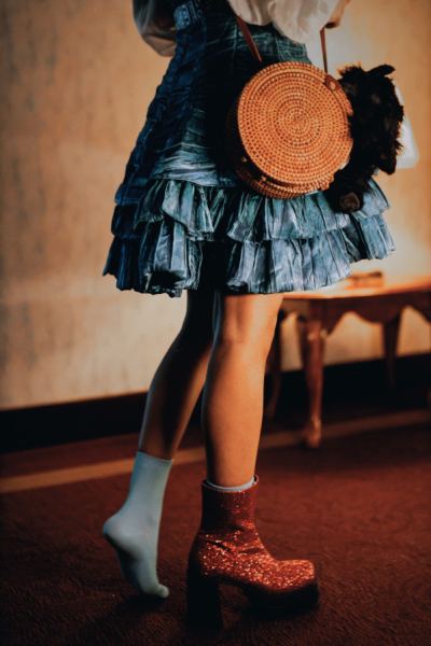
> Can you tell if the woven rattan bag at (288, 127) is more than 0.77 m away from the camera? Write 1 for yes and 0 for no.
1
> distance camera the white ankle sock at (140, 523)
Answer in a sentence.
The image puts the white ankle sock at (140, 523) at a depth of 1.66 m.
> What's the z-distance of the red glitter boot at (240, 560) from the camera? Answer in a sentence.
Relative to the camera, the red glitter boot at (240, 560) sits at a depth of 1.61 m.
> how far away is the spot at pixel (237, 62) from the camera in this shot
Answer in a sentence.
The distance between the camera and the spot at pixel (237, 62) comes out to 1.56 m.
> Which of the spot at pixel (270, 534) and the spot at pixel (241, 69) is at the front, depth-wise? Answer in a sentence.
Comparing the spot at pixel (270, 534) and the spot at pixel (241, 69), the smaller distance from the camera belongs to the spot at pixel (241, 69).
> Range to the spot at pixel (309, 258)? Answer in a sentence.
The spot at pixel (309, 258) is at a depth of 1.57 m.
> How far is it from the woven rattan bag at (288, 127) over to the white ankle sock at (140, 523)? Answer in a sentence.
The direct distance between the woven rattan bag at (288, 127) and the white ankle sock at (140, 523) works out to 0.70 m.
